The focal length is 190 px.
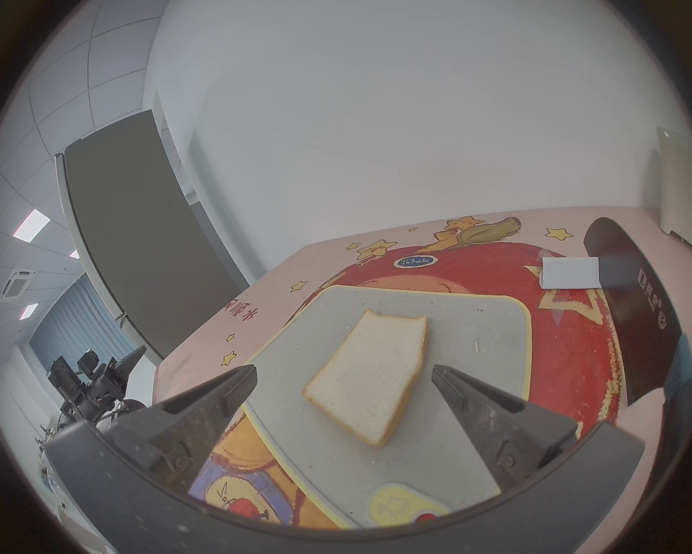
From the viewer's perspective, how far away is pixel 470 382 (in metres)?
0.067
